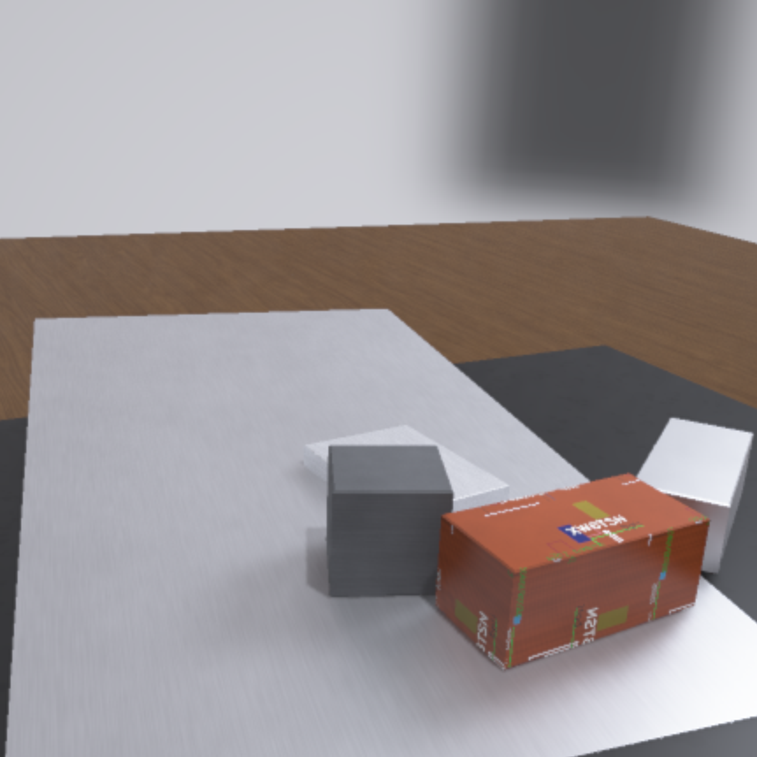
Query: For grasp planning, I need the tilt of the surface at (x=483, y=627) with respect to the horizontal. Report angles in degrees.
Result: 90
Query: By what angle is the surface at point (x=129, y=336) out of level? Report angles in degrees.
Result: 0
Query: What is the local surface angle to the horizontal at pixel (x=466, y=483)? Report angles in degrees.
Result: 0
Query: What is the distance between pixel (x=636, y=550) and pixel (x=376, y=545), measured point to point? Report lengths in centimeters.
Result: 11
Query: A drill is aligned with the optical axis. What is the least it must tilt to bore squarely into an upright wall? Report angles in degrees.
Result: 19
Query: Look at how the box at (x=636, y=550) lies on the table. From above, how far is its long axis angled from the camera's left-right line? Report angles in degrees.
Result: 28
